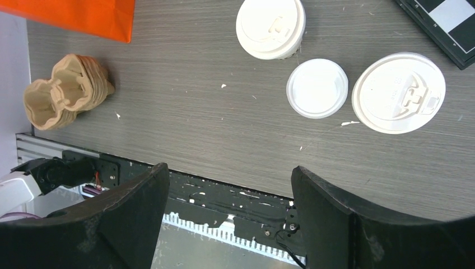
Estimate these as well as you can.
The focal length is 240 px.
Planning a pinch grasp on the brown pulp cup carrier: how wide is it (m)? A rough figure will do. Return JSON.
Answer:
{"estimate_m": 0.10}
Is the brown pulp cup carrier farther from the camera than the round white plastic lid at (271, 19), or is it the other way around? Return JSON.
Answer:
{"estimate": "brown pulp cup carrier"}
